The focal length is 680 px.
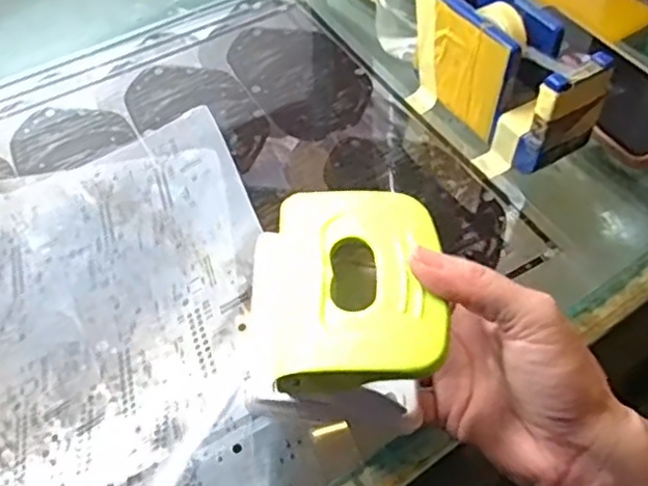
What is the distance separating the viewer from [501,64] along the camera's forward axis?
440mm

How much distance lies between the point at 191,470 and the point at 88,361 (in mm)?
105

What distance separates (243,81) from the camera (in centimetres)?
53.8

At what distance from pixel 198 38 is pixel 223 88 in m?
0.073

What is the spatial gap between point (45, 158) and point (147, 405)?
23.0 centimetres

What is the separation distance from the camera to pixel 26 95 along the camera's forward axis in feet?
1.760

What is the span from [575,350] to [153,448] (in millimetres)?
203

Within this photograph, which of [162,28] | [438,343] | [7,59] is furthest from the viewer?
[7,59]

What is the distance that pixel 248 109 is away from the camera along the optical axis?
20.41 inches

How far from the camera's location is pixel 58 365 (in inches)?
15.02

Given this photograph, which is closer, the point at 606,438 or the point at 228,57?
the point at 606,438

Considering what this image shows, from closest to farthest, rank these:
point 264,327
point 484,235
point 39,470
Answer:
point 264,327 < point 39,470 < point 484,235

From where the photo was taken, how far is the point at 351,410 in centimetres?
30.4

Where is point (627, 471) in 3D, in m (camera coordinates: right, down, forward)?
(0.126, 0.095, 0.292)

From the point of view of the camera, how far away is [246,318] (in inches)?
12.46

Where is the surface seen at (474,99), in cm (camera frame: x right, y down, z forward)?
(10.3, -9.9, 47.7)

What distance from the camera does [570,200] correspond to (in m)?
0.712

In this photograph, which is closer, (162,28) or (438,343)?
(438,343)

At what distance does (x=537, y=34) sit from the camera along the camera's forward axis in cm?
44.5

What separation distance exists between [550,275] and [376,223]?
18.31 inches

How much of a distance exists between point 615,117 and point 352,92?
32.7cm

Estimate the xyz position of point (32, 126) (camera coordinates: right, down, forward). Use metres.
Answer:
(-0.223, -0.089, 0.510)

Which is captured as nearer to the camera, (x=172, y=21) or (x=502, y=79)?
(x=502, y=79)
